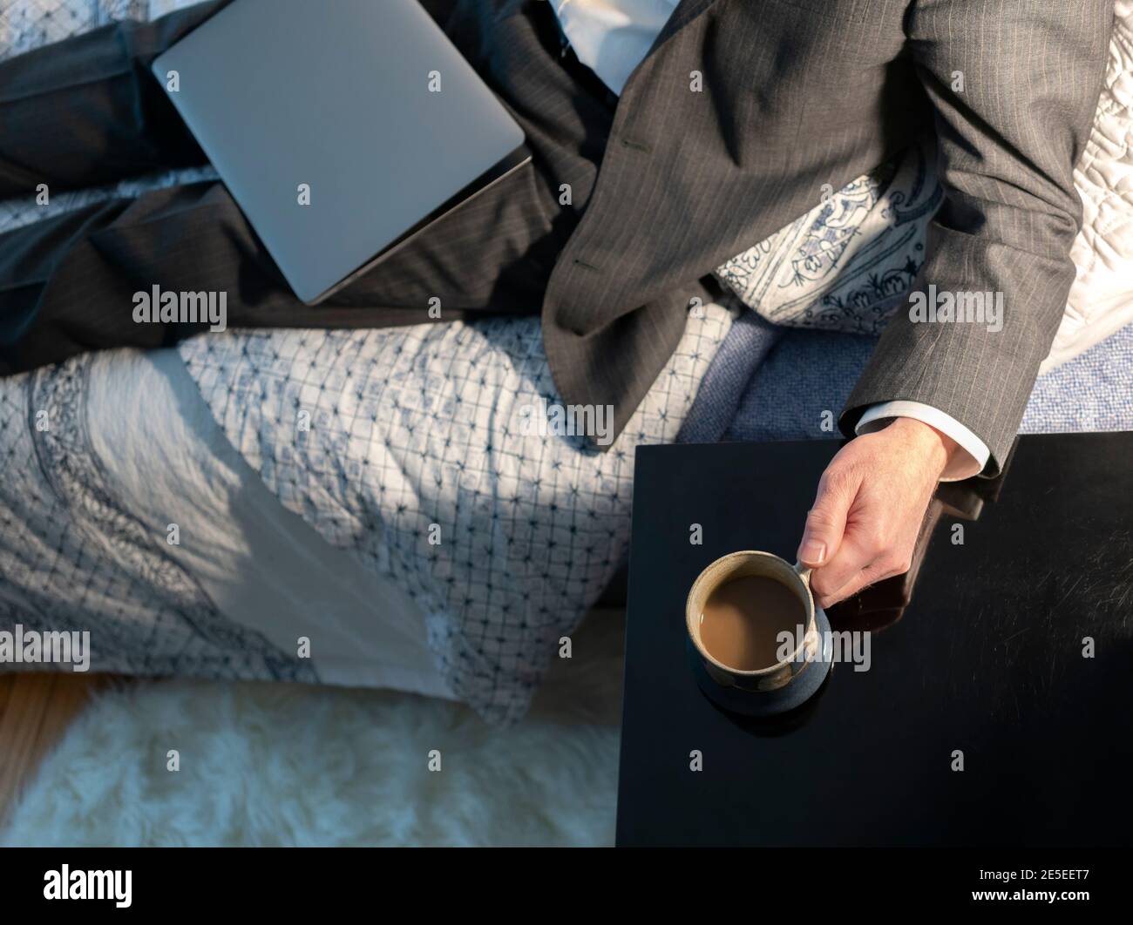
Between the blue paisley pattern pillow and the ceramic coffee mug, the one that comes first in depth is the ceramic coffee mug.
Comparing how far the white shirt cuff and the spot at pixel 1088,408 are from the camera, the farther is the spot at pixel 1088,408.
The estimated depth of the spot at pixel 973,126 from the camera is 129cm.
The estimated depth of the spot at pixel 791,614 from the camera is 112cm.
